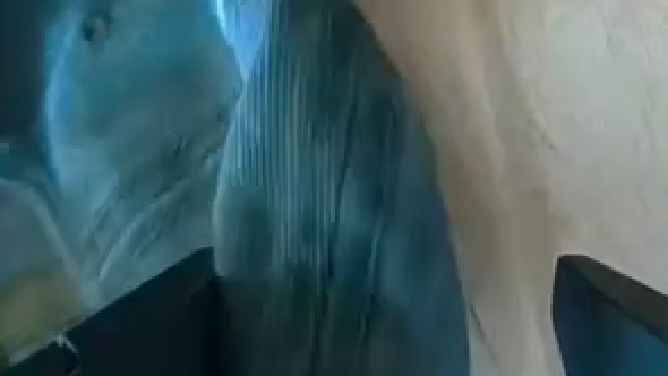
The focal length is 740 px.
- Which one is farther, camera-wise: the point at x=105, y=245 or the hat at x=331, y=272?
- The point at x=105, y=245
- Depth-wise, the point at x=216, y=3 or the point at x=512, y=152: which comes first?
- The point at x=216, y=3
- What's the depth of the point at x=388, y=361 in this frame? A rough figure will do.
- 4 inches
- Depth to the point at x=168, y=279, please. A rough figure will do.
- 4 inches
